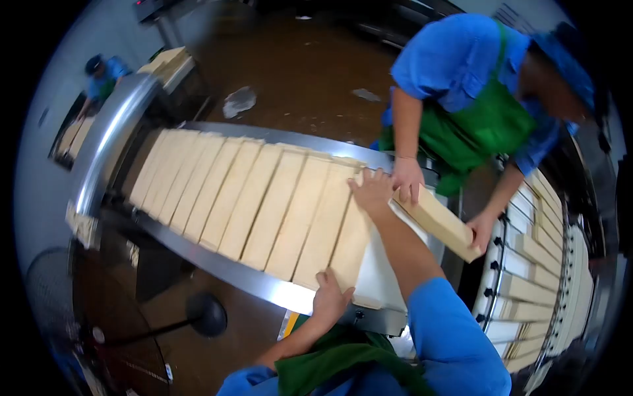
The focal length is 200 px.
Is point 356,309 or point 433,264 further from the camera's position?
point 356,309

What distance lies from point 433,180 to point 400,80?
341 millimetres

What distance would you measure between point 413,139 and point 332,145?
0.256 m

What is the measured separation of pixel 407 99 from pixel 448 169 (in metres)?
0.394

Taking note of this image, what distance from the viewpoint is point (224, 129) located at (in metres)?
0.691

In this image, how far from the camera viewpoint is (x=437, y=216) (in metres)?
0.509

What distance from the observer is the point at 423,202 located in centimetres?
51.6

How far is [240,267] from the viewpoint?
0.528 metres

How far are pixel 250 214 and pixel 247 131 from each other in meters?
0.331

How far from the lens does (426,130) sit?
20.46 inches

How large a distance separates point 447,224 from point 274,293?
0.525 meters

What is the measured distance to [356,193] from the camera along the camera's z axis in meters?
0.542

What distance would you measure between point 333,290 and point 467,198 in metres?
2.157

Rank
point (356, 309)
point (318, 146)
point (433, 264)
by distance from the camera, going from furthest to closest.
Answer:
point (318, 146), point (356, 309), point (433, 264)

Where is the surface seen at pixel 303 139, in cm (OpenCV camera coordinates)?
(-6.7, -22.3, 65.2)

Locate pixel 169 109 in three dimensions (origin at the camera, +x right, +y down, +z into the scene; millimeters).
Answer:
(-1235, -780, 1126)

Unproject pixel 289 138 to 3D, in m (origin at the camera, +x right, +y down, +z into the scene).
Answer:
(-0.116, -0.230, 0.655)

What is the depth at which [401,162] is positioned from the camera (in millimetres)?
538

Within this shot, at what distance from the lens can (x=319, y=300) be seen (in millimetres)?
427

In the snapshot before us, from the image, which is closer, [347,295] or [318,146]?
[347,295]

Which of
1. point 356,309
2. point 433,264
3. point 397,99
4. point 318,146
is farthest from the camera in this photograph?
point 318,146

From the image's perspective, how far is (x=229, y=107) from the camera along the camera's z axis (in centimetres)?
173.7

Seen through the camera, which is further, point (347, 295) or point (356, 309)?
point (356, 309)
